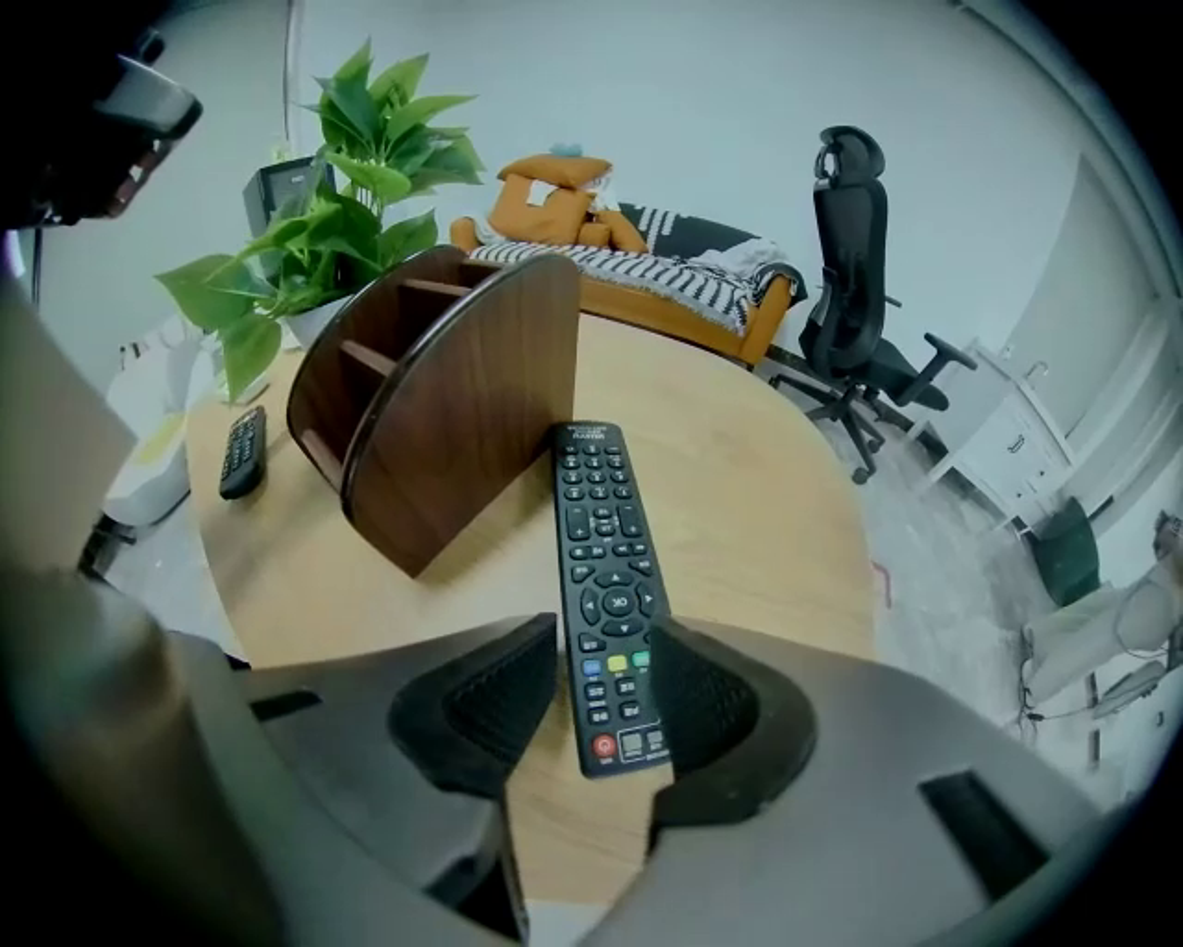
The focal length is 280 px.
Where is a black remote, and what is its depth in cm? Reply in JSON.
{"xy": [614, 590], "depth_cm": 12.2}
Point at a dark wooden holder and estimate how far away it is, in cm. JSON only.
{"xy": [433, 389], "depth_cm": 9.4}
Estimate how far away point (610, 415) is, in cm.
23.1
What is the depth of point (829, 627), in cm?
13.0
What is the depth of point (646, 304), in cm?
104.9
